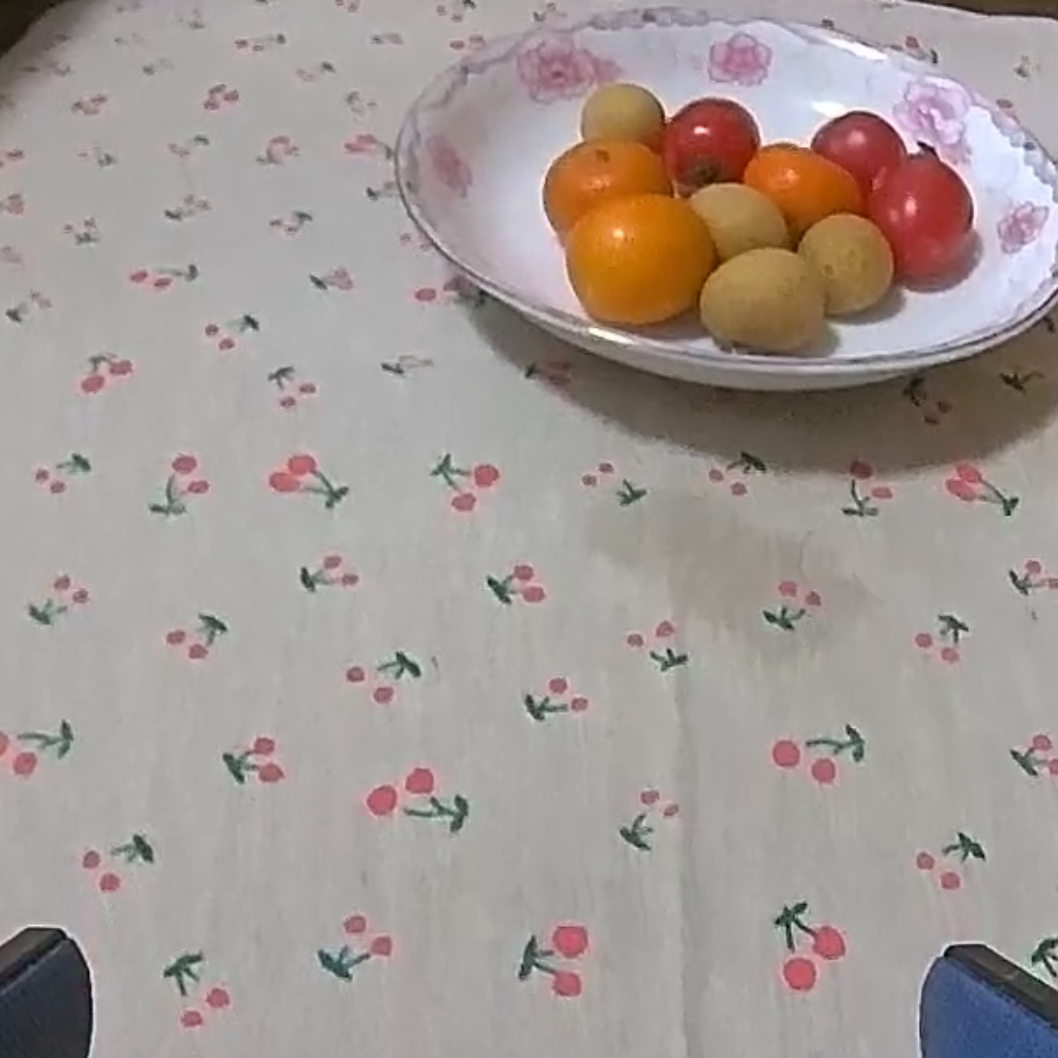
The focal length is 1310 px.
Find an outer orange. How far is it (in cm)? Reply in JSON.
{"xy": [641, 257], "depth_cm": 30.6}
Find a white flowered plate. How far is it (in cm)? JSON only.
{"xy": [485, 128], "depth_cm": 36.3}
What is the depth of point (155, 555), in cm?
28.9
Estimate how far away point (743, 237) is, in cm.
32.0
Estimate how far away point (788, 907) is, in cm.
23.9
